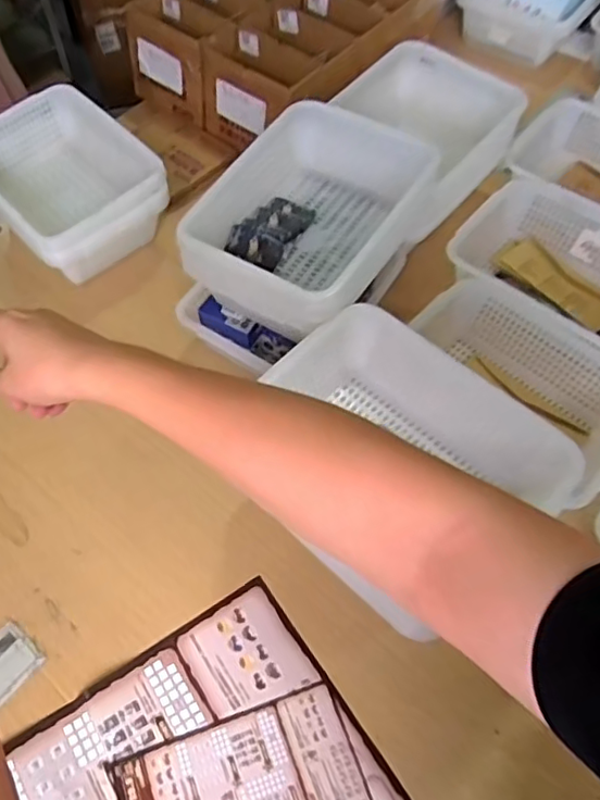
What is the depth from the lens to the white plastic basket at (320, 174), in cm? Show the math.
Edge pixels: (384, 125), (229, 307)
Real span across the view ≈ 36.7 cm
Span in the image = √((384 − 229)² + (307 − 125)²) = 239 px
Focal length ≈ 630 px
Distance from the camera = focal length × real span / span in the image = 630 × 36.7 / 239 = 96.7 cm
